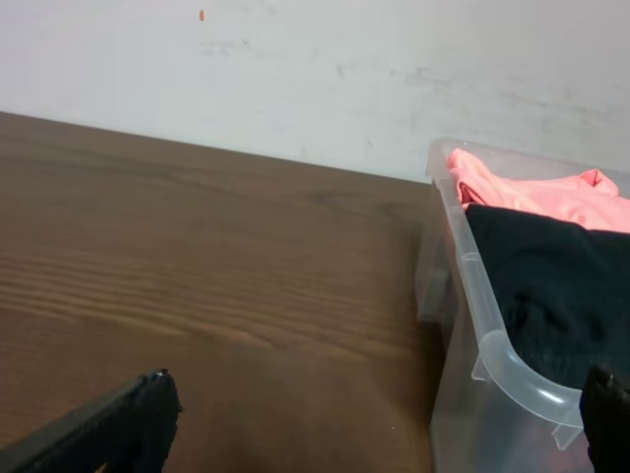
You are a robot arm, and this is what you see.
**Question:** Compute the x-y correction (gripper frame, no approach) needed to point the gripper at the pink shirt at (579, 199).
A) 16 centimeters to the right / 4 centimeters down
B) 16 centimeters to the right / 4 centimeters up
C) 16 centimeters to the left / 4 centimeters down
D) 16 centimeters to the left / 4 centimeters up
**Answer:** A)

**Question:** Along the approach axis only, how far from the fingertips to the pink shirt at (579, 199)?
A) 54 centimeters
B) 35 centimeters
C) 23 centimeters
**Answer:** C)

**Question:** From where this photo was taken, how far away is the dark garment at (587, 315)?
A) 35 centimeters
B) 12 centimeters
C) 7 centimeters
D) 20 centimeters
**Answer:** D)

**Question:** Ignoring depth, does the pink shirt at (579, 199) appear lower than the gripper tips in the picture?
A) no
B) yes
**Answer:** A)

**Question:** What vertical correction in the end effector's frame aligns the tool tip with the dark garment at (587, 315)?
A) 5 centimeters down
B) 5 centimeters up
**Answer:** A)

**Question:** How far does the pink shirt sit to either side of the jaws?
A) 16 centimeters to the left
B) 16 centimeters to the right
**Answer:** B)

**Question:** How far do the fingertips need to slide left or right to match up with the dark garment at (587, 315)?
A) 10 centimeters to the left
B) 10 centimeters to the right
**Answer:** B)

